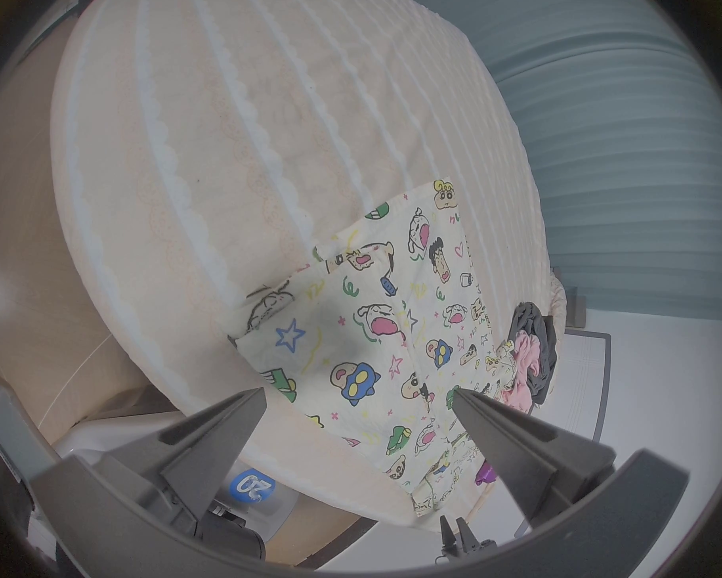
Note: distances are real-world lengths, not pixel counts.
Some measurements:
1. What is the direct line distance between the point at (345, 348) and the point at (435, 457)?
296 millimeters
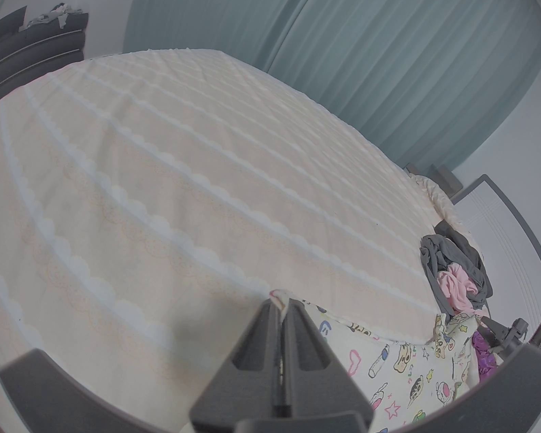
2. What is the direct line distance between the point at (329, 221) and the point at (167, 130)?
293 millimeters
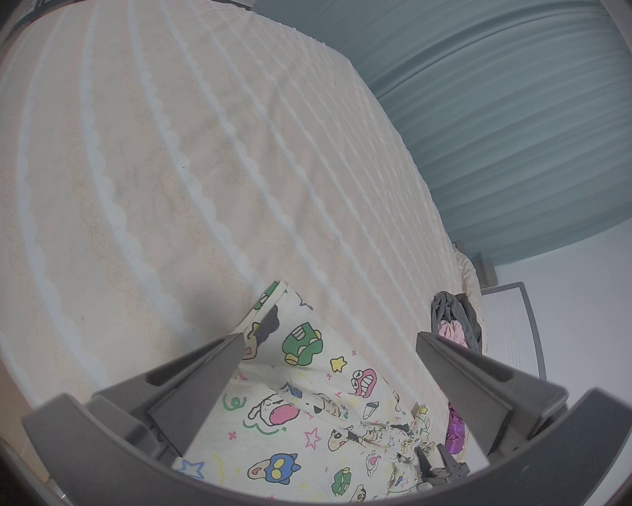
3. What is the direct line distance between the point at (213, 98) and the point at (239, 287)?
248 millimeters
